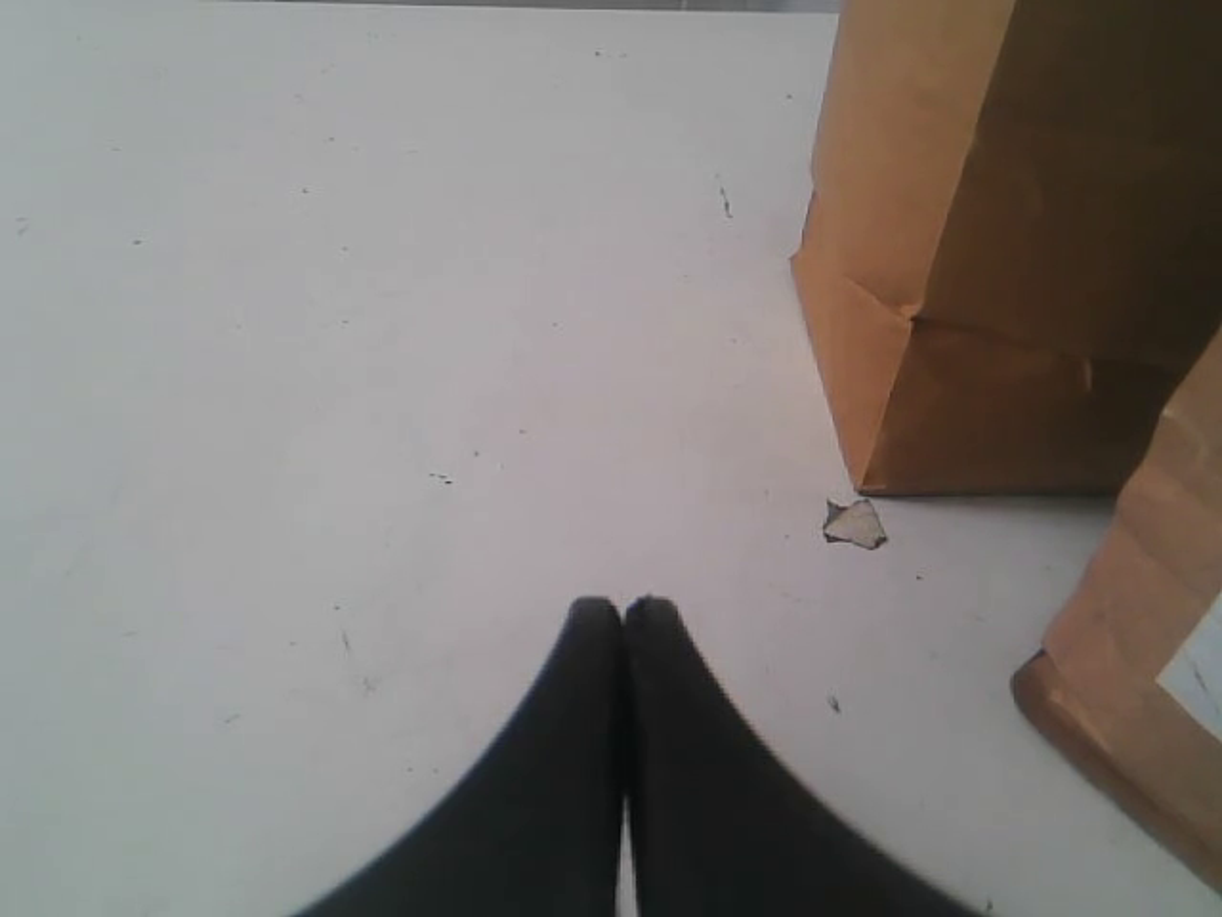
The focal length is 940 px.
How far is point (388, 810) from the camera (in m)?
0.237
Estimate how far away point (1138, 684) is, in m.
0.224
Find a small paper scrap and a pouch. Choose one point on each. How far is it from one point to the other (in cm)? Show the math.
Small paper scrap: at (854, 526), depth ≈ 31.3 cm
Pouch: at (1146, 633), depth ≈ 21.8 cm
Offset across the image ≈ 4.4 cm
Depth offset = 31.3 - 21.8 = 9.5 cm
Straight-line distance = √(offset across the image² + depth offset²) = √(4.4² + 9.5²) = 10.5 cm
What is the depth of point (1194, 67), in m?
0.218
